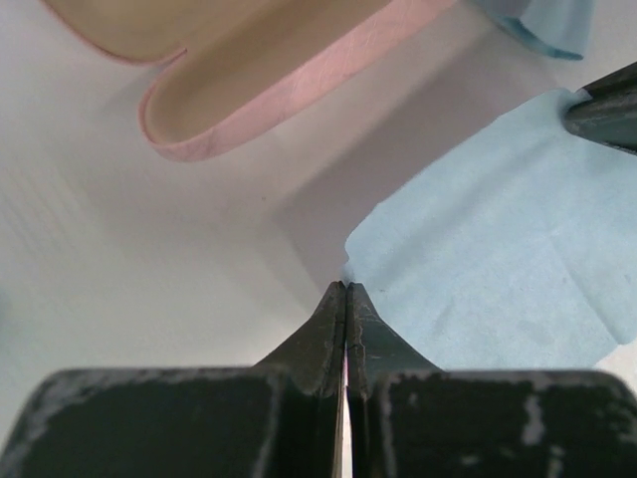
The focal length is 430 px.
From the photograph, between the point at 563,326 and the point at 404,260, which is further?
the point at 563,326

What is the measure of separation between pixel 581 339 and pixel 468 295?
0.061 meters

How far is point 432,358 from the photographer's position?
0.176 m

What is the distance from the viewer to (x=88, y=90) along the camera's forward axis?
0.168 metres

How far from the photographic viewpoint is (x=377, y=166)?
0.175 m

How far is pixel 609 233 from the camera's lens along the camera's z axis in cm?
17.7

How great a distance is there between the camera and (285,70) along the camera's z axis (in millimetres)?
126

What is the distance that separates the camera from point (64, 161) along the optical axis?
0.171m

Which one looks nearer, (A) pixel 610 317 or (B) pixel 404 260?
(B) pixel 404 260

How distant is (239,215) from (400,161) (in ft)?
0.227

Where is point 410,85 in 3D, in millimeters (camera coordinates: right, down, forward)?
(38, -63, 172)

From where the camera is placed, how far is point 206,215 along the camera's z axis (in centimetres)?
17.5

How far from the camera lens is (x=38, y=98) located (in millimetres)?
168

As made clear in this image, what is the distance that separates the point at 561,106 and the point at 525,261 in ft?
0.222

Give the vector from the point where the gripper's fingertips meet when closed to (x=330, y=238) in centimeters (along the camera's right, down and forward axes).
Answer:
(-0.5, -1.9, 2.9)

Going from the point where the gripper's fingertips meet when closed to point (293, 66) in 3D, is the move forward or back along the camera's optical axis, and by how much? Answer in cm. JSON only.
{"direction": "back", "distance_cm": 2.4}

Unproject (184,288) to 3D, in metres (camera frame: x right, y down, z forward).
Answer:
(-0.053, 0.020, 0.177)

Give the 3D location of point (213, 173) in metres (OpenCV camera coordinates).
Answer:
(-0.041, -0.026, 0.173)

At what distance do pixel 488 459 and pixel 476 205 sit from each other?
144 mm

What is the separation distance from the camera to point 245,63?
16.6cm

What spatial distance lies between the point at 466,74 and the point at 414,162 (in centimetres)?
4.2

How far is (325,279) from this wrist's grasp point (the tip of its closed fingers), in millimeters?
31

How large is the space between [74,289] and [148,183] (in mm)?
51

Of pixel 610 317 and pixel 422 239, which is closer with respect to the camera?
pixel 422 239

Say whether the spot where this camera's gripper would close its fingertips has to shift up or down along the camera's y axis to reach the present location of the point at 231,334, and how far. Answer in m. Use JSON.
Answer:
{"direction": "down", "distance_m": 0.021}
